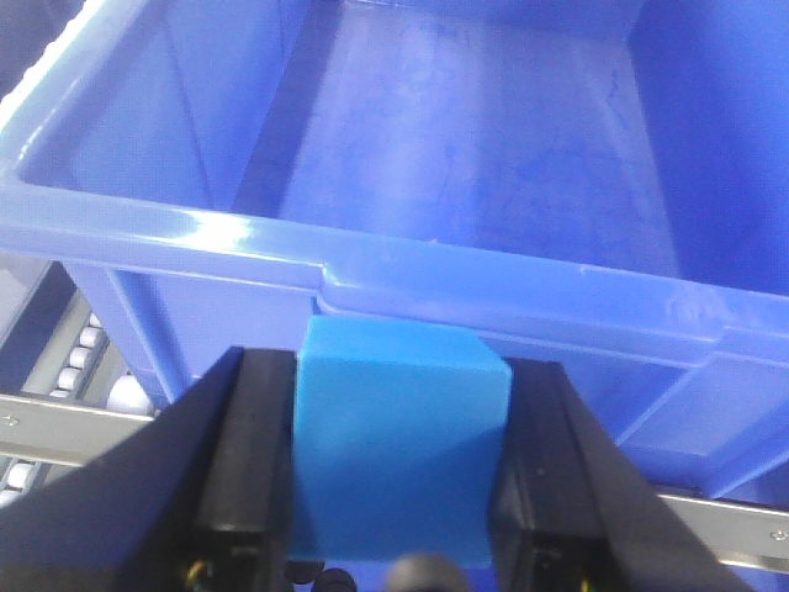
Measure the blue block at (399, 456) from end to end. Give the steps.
Real span ≈ 4.4 cm
Endpoints: (395, 556), (406, 321)
Span in the image = √((406 − 395)² + (556 − 321)²) = 235 px
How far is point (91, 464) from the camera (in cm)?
7.6
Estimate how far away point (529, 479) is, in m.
0.083
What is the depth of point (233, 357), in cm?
10.9
